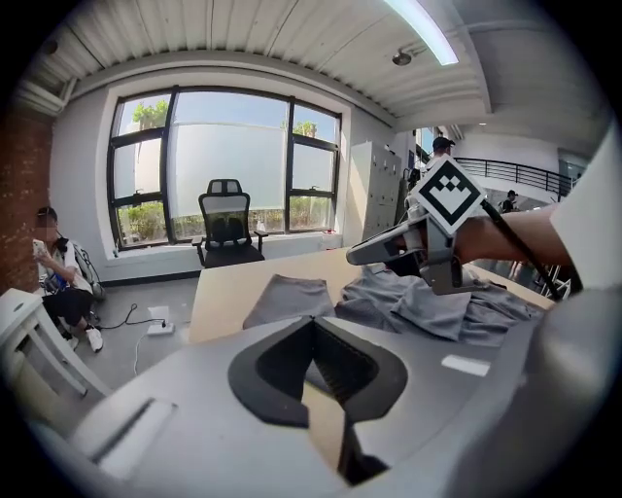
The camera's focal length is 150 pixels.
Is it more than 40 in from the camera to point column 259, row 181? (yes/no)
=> yes
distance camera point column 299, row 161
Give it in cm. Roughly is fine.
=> 211 cm
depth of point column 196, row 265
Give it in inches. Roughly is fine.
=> 62 in
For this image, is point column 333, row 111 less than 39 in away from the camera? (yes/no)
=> no
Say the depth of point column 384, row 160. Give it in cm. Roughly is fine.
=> 191 cm
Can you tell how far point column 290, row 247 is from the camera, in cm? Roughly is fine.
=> 214 cm
